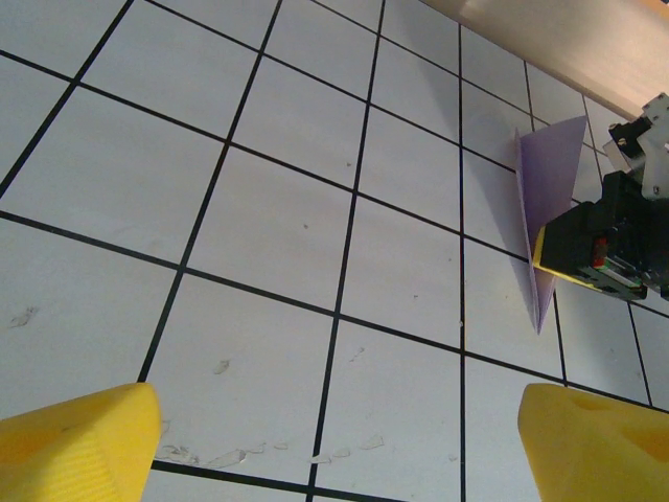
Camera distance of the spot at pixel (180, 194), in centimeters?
25.8
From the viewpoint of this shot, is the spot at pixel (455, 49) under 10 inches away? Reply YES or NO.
NO
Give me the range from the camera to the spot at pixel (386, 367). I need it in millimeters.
266
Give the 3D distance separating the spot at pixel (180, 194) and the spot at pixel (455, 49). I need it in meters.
0.362
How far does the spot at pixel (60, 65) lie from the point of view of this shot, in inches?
10.2
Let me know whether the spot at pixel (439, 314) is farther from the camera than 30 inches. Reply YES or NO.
NO
